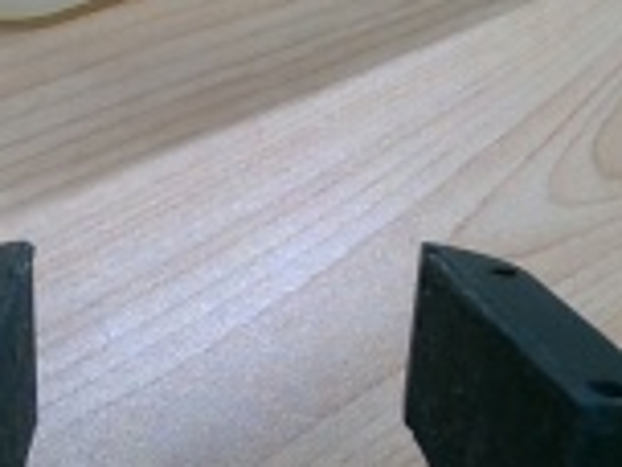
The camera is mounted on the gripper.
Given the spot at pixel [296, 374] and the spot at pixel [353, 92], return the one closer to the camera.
Of the spot at pixel [296, 374] and the spot at pixel [353, 92], nearest the camera position is the spot at pixel [296, 374].
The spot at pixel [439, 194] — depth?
The camera sees the spot at pixel [439, 194] at a depth of 17.4 cm.
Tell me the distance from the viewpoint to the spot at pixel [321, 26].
From the lens, the spot at pixel [321, 26] is about 20.0 cm away.
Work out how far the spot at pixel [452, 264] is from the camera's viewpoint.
Seen from the camera, the spot at pixel [452, 264] lies at a depth of 9.8 cm.
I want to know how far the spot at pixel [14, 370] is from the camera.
Measured from the camera, the spot at pixel [14, 370] is 8.4 cm away.
